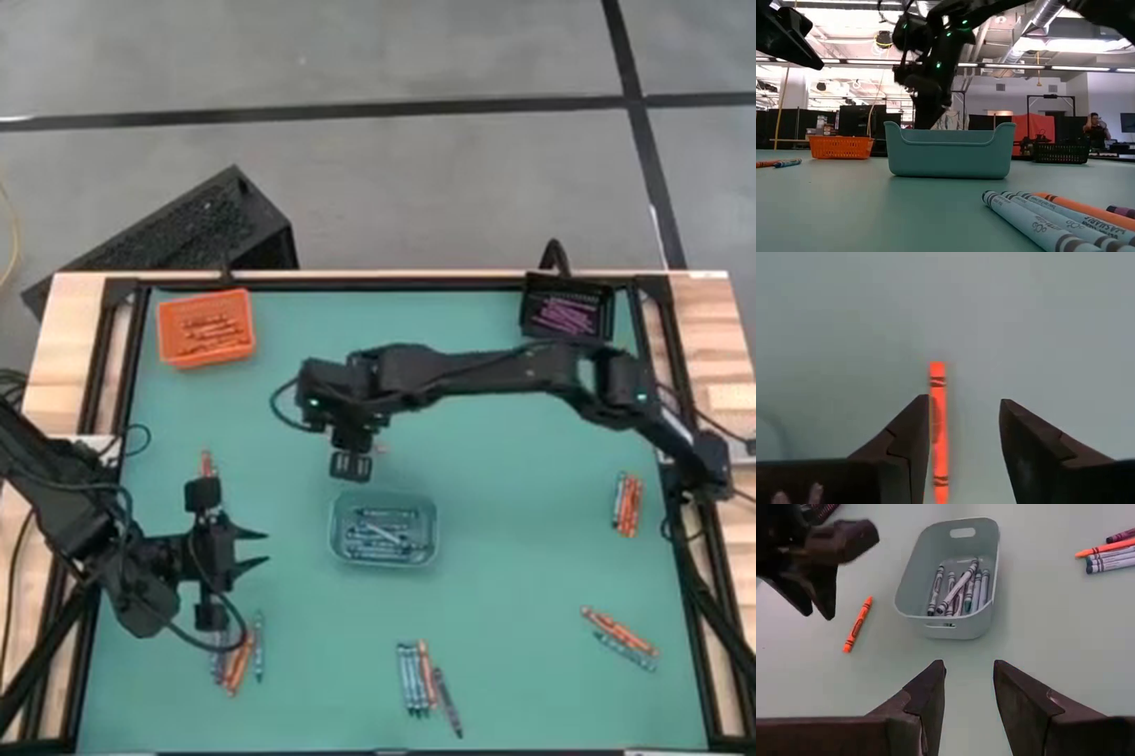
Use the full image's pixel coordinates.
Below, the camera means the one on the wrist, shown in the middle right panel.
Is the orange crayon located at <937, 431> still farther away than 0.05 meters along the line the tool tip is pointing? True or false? False
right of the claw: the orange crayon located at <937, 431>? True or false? False
